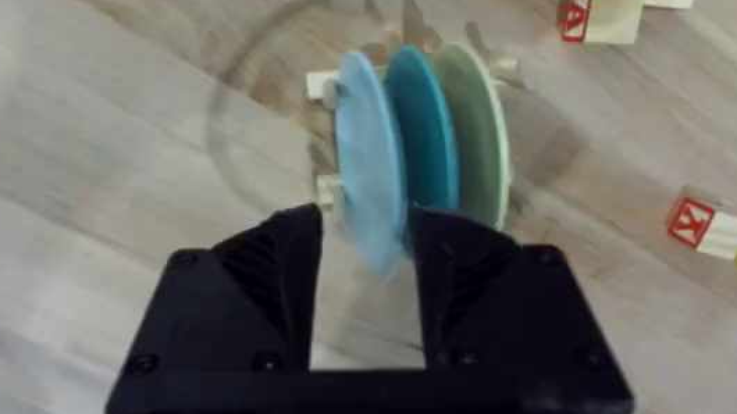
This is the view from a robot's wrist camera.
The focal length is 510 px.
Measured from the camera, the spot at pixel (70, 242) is 0.33 m away.
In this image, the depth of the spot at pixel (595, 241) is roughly 0.37 m.
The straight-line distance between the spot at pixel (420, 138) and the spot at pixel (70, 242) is 0.25 m.
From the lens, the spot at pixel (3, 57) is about 0.29 m away.
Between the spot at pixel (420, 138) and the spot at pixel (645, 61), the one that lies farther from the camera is the spot at pixel (645, 61).
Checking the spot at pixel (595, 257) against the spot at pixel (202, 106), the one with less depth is the spot at pixel (202, 106).
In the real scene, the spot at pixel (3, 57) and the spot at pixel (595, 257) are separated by 0.41 m, point to point.
